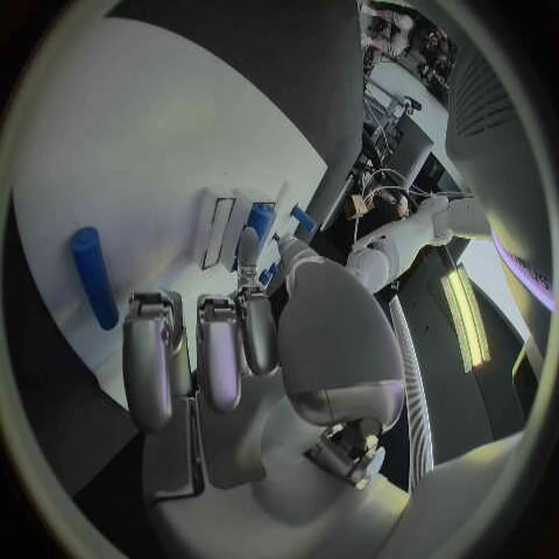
Report the depth value at pixel (165, 242). A rough figure will do. Reply in plain English.
Maybe 9 cm.
I'd like the distance from the camera to pixel (398, 297). A rough figure will do. Reply in plain English.
264 cm, roughly.
What's the camera-distance offset of pixel (308, 110) beyond pixel (162, 213)? A rough figure will do. Reply in plain English.
It's 5 cm deeper.
How far into the scene is pixel (305, 163), counting from the camera? A rough figure will do. Reply in plain English.
20 cm.
